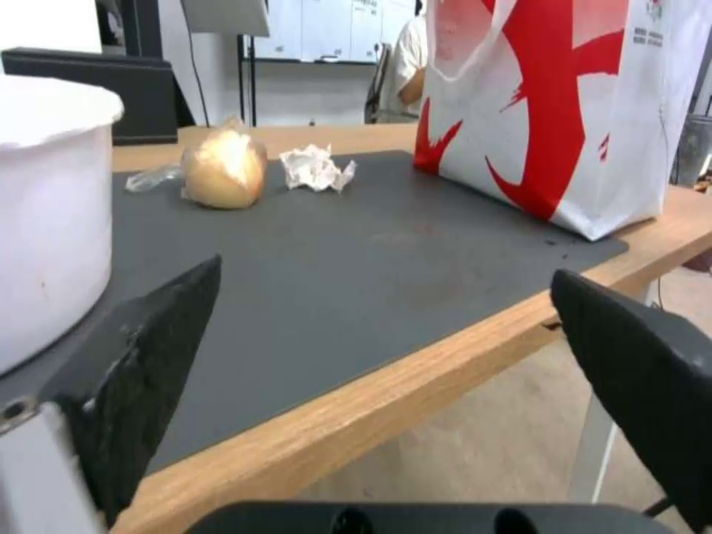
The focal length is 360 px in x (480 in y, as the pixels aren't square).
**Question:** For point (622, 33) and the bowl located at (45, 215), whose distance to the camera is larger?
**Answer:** Point (622, 33).

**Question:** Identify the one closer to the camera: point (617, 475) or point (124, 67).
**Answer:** Point (124, 67).

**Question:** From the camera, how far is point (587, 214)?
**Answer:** Approximately 37.8 cm.

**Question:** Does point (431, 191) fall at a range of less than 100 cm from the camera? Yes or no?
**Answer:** Yes.

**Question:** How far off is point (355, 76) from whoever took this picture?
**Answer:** Approximately 330.9 cm.

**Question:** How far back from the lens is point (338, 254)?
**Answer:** Approximately 32.4 cm.

